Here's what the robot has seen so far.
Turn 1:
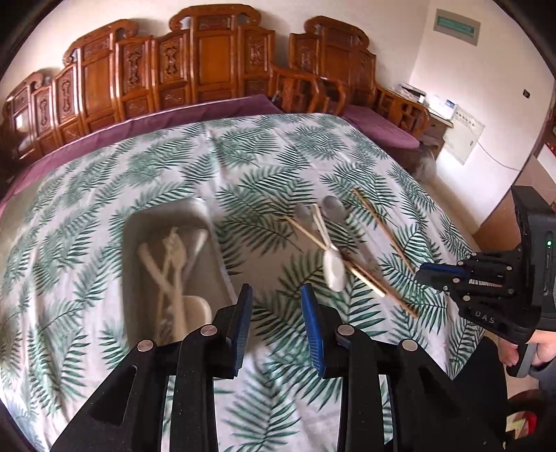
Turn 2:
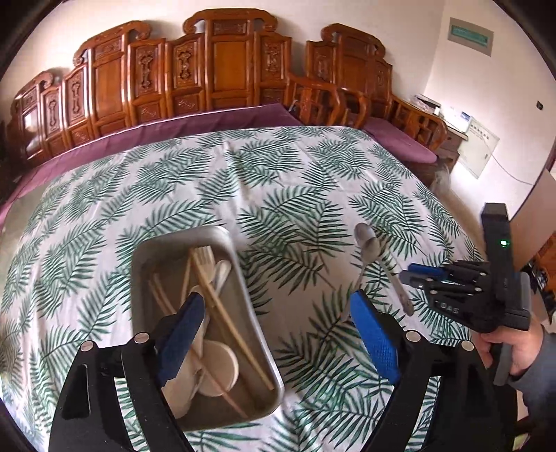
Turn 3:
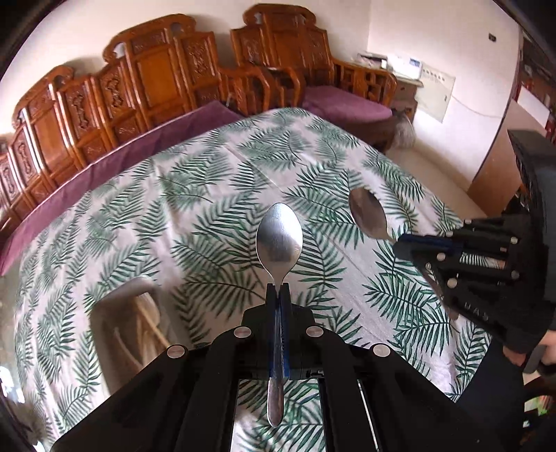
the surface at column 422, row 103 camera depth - 1.15 m
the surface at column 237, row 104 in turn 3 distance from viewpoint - 0.88 m
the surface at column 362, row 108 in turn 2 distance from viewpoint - 0.69 m
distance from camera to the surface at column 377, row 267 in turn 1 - 0.30 m
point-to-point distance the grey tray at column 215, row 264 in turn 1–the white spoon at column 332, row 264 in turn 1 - 0.15 m
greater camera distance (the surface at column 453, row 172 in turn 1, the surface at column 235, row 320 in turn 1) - the surface at column 453, row 172 in turn 1
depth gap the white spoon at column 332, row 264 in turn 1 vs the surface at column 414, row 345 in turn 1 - 0.22 m
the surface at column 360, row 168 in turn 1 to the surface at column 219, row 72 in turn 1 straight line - 1.02 m
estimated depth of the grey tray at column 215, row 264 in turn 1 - 0.27 m
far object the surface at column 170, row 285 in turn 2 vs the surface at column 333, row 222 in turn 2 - the surface at column 333, row 222 in turn 2
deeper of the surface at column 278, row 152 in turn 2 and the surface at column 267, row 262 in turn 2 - the surface at column 278, row 152 in turn 2
